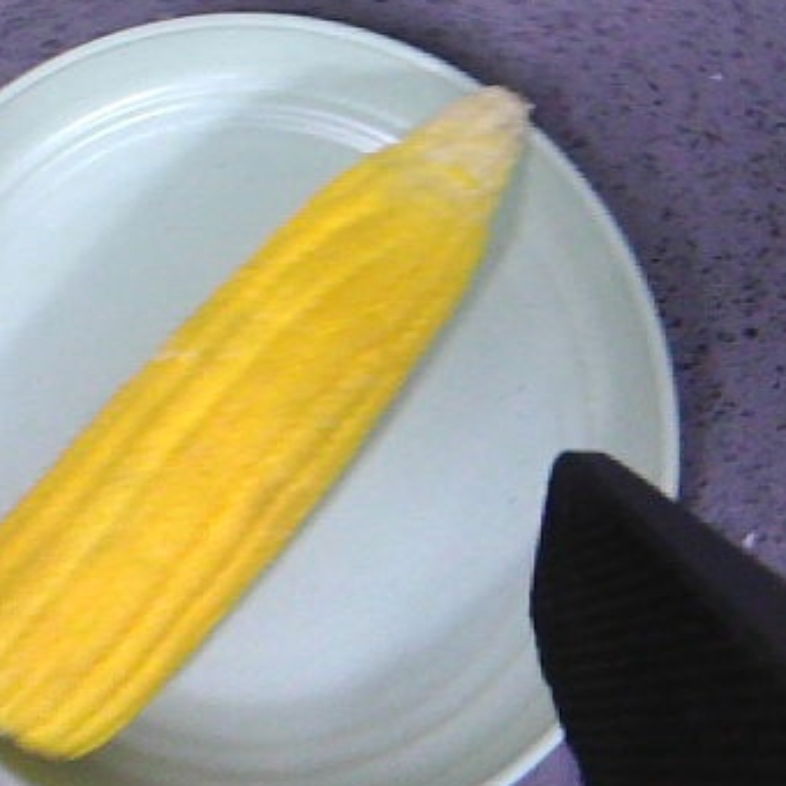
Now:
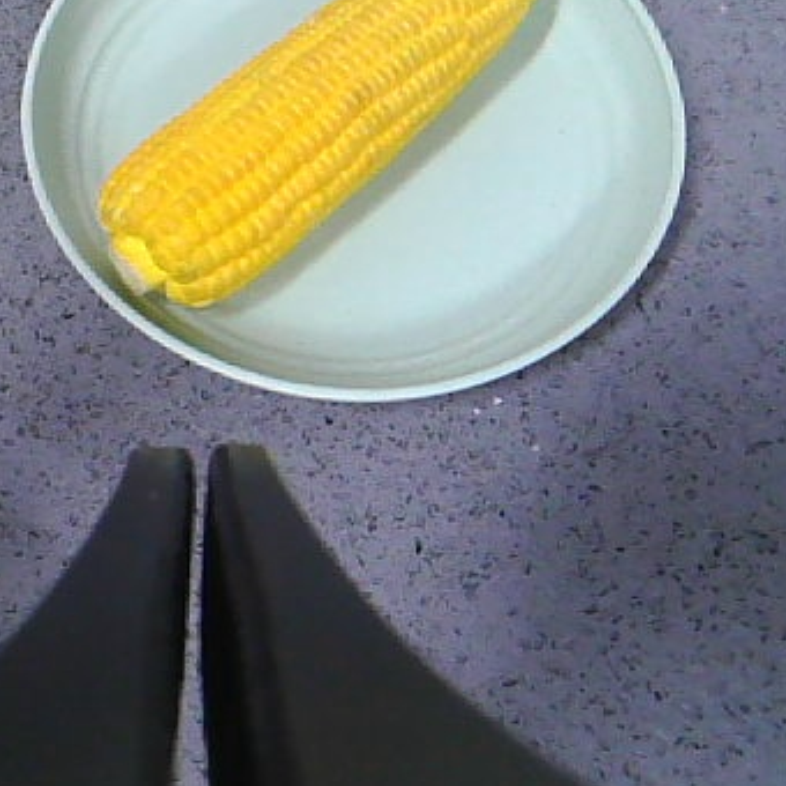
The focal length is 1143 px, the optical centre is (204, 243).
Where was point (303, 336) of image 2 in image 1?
[202, 731]
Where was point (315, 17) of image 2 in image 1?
[176, 327]
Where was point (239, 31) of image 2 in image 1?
[103, 267]
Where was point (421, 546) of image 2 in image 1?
out of view
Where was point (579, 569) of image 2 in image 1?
out of view
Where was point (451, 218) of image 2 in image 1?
[382, 539]
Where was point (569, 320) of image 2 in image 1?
[527, 728]
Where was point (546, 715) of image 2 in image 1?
out of view
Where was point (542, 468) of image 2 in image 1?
out of view
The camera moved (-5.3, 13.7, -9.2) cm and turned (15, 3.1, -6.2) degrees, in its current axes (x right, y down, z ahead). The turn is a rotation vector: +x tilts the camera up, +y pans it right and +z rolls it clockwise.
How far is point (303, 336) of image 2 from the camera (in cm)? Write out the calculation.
In image 1: (202, 731)
Lens distortion: small
Corrected for the turn = (202, 731) rotated by (-15, -3.1, 6.2) degrees = (54, 1134)
Parallax in y = 1134 - 336 = 798 px
Pixels from centre = 1134 - 243 = 891 px
Depth = (focal length * move down - pixels from centre * move ahead) / parallax = (1143 * 13.7 - 891 * (-9.2)) / 798 = (15659.1 - (-8197.2)) / 798 = 23856.3 / 798 = 29.9 cm
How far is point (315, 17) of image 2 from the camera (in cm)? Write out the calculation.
In image 1: (176, 327)
Lens distortion: small
Corrected for the turn = (176, 327) rotated by (-15, -3.1, 6.2) degrees = (84, 634)
Parallax in y = 634 - 17 = 617 px
Pixels from centre = 634 - 243 = 391 px
Depth = (focal length * move down - pixels from centre * move ahead) / parallax = (1143 * 13.7 - 391 * (-9.2)) / 617 = (15659.1 - (-3597.2)) / 617 = 19256.3 / 617 = 31.2 cm
